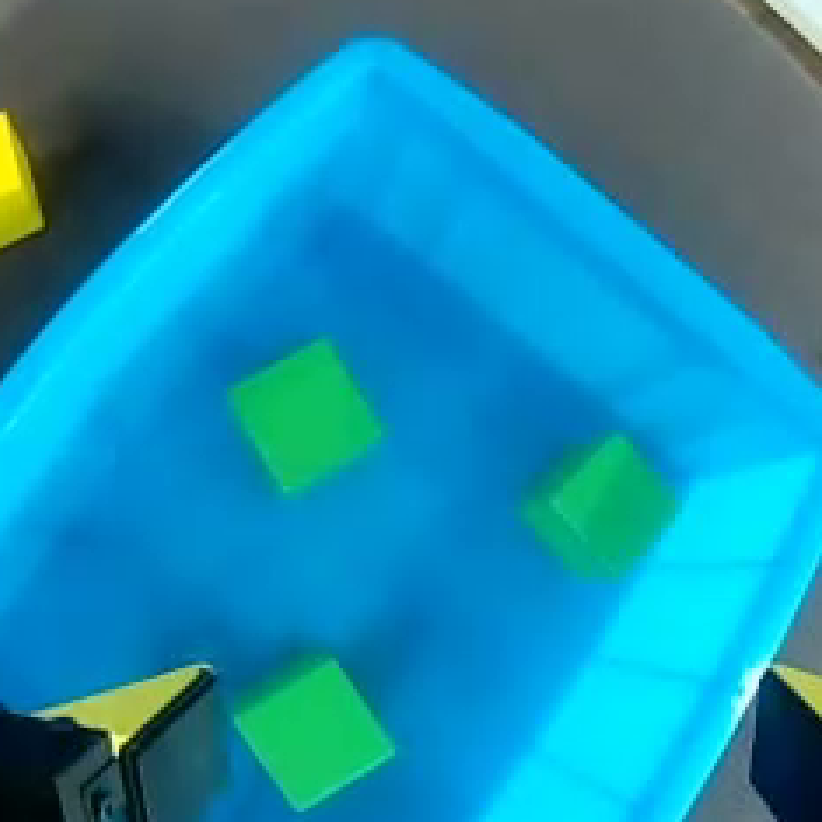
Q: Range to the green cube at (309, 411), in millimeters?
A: 174 mm
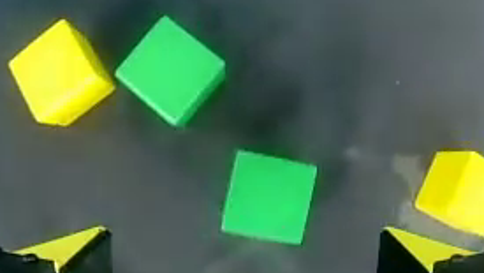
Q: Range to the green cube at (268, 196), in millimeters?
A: 124 mm
